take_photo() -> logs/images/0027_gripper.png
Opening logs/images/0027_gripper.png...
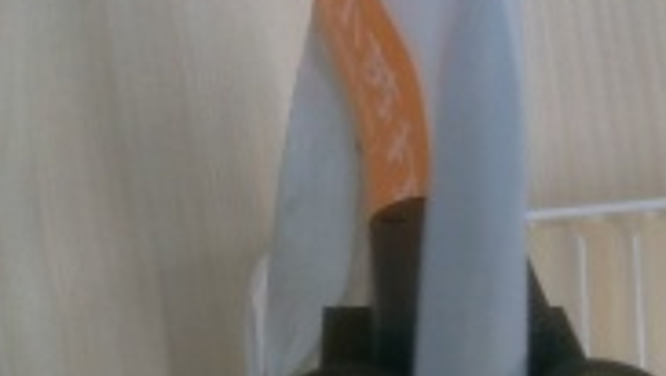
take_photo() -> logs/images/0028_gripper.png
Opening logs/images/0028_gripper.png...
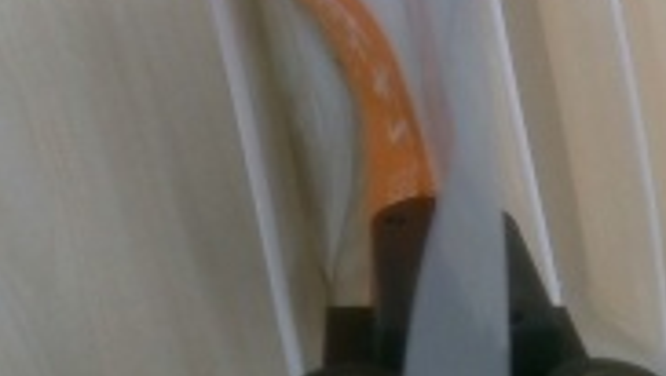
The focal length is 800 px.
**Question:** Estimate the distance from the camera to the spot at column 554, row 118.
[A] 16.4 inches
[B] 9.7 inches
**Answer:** [B] 9.7 inches

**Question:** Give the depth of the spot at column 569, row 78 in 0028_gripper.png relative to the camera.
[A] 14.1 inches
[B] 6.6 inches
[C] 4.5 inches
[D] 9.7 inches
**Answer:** [D] 9.7 inches

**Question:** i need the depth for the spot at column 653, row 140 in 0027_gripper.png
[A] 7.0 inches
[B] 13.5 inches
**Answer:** [B] 13.5 inches

